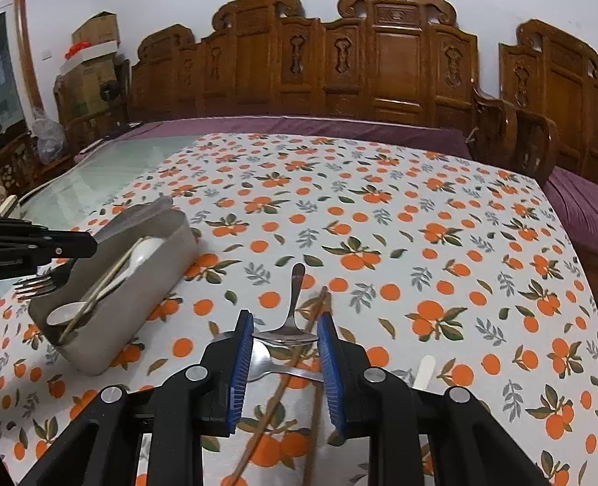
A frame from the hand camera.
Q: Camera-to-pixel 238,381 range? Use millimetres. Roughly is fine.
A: 79 mm
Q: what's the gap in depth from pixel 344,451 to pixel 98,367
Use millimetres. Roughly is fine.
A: 40 mm
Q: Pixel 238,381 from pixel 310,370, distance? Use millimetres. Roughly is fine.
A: 146 mm
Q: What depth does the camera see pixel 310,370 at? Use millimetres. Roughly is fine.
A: 210 mm
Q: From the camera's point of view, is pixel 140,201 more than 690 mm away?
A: no
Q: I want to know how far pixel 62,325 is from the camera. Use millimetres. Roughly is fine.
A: 225 mm
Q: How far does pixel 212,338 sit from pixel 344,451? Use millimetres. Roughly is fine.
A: 149 mm
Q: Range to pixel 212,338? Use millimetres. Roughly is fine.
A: 236 mm
